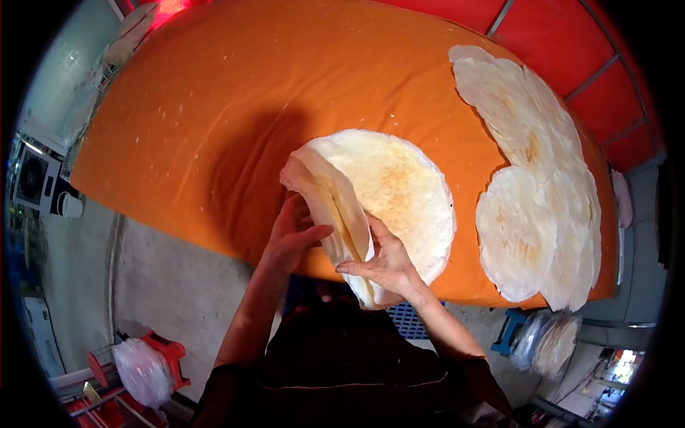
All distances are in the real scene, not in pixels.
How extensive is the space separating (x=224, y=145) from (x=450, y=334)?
0.61 m

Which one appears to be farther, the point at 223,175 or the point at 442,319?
the point at 223,175

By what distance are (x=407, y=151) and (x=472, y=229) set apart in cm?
25.5

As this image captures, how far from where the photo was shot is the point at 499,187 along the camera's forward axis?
19.42 inches

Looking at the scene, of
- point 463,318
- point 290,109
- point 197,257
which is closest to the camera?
point 290,109

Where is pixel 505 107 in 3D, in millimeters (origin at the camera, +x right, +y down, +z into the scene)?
(613, -397, 557)

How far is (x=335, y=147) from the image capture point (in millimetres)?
467

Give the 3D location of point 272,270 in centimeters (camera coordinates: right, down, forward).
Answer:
(-8.6, 7.0, 26.8)

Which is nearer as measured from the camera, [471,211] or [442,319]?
[442,319]

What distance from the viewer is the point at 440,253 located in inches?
17.79

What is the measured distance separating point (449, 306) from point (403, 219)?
124.5 cm

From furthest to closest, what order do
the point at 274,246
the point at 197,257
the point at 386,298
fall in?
the point at 197,257 > the point at 386,298 > the point at 274,246

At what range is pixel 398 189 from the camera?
474mm

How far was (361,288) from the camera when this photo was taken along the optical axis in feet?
1.10

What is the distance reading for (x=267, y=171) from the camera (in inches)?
18.15

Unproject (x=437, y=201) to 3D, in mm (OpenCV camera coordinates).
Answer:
(227, -33, 468)

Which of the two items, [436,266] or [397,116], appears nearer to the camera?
[436,266]

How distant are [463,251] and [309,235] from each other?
1.272 feet

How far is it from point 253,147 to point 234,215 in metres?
0.16

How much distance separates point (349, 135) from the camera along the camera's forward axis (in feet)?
1.57

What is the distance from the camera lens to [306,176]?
433mm

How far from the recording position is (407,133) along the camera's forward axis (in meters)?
0.51

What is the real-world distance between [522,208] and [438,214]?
0.33m
